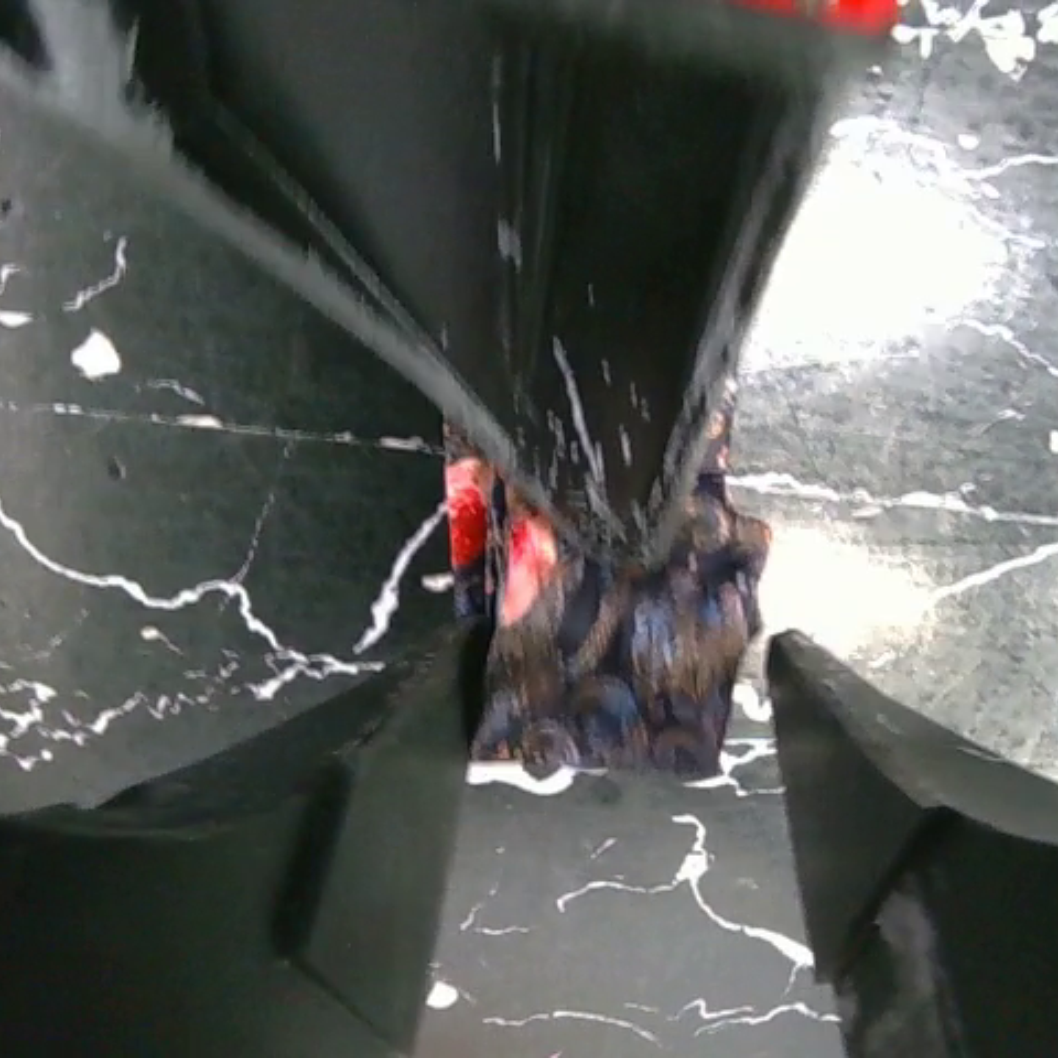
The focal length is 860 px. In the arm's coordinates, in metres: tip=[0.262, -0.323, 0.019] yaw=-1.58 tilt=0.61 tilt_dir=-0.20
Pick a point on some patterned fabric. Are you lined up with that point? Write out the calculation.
Patterned fabric: at (616, 662)
Where the gripper would land if lowered vertically: (620, 648)
Error right in the picture ~ -0.003 m
Error up in the picture ~ 0.007 m
Picture right, in the arm's axes = (cos(yaw), sin(yaw)) = (cos(-1.58), sin(-1.58)) = (-0.009, -1.000)
Picture up, in the arm's axes = (-sin(yaw), cos(yaw)) = (1.000, -0.009)
Move = error right * picture right + error up * picture up = -0.003 * (-0.009, -1.000) + 0.007 * (1.000, -0.009) = (0.007, 0.003) m
New position = tip + move = (0.262, -0.323) + (0.007, 0.003) = (0.269, -0.320) m
Length of the move = sqrt(0.007**2 + 0.003**2) = 0.008 m
Lined up (within 0.02 m)? 0.008 < 0.02, so yes
